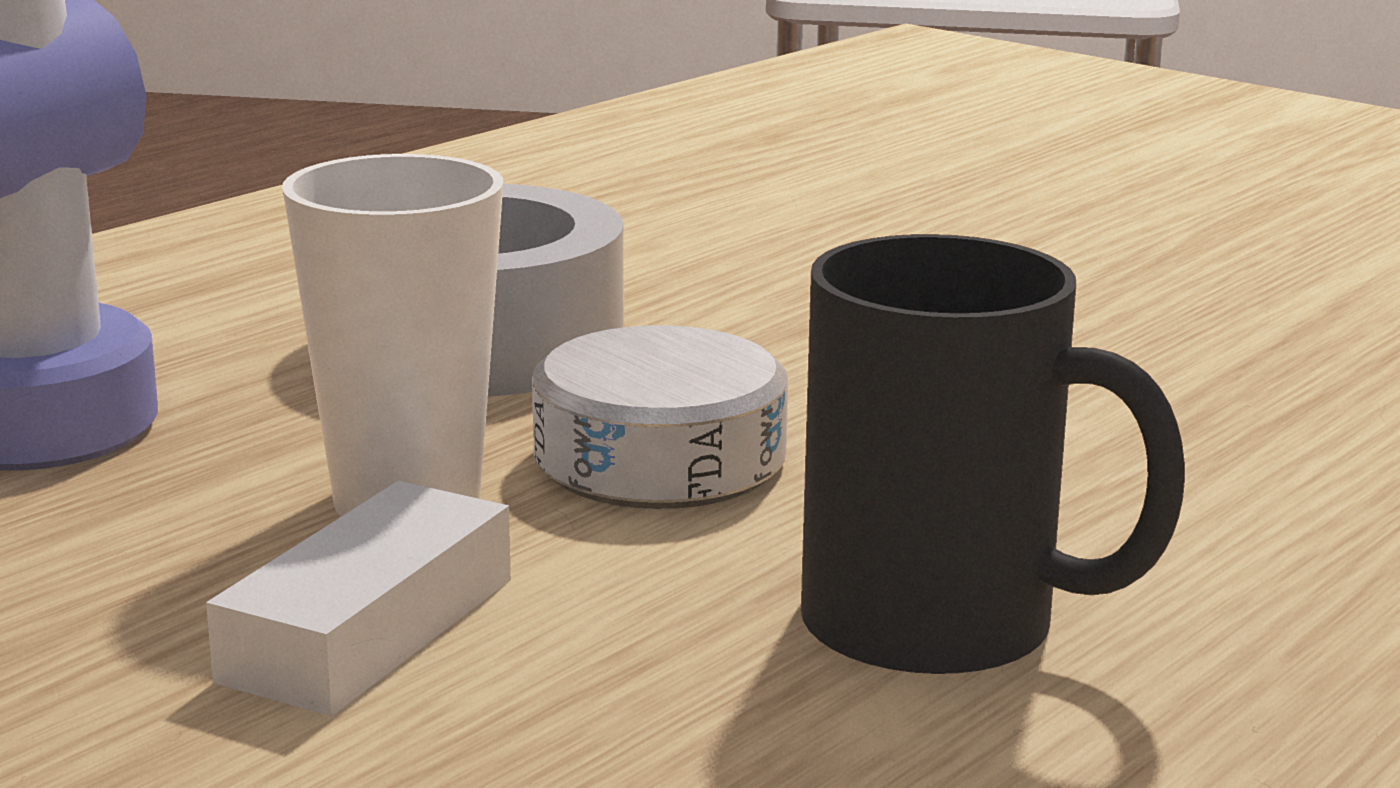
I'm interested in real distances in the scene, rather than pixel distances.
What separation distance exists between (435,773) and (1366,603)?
281 millimetres

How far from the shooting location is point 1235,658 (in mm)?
606

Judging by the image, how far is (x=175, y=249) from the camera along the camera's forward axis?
945mm

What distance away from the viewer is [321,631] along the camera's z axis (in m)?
0.56

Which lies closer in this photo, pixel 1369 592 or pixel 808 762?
pixel 808 762

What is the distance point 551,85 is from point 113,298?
9.316 feet

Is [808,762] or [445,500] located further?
[445,500]

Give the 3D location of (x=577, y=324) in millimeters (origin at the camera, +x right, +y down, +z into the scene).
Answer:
(-45, -25, 794)

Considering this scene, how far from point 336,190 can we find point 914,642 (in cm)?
23.6

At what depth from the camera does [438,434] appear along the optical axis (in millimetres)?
668

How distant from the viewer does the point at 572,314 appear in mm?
790

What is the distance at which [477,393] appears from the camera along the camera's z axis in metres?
0.68

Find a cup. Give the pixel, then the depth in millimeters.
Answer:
(398, 316), 646 millimeters

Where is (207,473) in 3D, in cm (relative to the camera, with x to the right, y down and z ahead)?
(-16.3, 2.6, 71.9)

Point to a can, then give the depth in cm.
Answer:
[660, 416], 68.2 cm

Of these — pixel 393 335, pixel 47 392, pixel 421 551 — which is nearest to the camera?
pixel 421 551

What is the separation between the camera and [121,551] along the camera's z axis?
0.66 metres

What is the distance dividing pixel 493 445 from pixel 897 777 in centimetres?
24.4

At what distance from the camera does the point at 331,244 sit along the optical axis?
0.64m
